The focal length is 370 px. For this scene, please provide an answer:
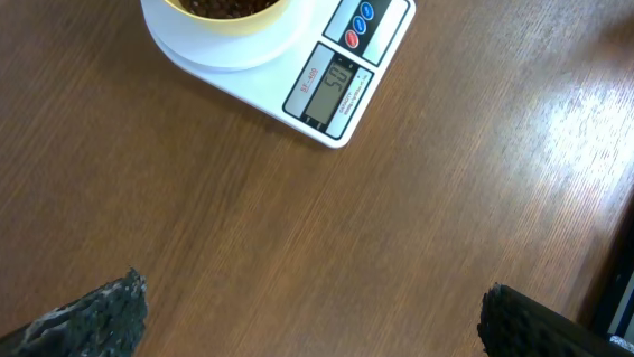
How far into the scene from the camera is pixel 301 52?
304 millimetres

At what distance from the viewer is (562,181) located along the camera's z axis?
32.1 centimetres

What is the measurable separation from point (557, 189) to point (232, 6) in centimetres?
32.0

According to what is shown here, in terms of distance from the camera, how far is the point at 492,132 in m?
0.324

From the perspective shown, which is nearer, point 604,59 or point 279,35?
point 279,35

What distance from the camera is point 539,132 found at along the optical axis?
32.5cm

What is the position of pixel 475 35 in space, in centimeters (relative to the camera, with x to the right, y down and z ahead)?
(14.7, -13.3, 33.2)

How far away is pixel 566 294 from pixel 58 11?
1.705 feet

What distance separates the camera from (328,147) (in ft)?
1.048

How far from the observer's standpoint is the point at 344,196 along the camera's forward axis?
0.317 metres

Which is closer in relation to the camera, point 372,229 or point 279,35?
point 279,35

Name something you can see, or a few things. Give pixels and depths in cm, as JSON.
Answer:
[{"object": "display", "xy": [335, 84], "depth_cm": 30.7}]

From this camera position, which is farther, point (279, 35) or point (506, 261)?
point (506, 261)

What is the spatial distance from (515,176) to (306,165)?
18.7 cm

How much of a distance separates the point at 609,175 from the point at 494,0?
7.53 inches

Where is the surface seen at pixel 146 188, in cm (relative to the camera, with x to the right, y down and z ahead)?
(-14.8, 0.9, 31.6)

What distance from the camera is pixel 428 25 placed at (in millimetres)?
332

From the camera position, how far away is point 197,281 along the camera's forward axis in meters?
0.309
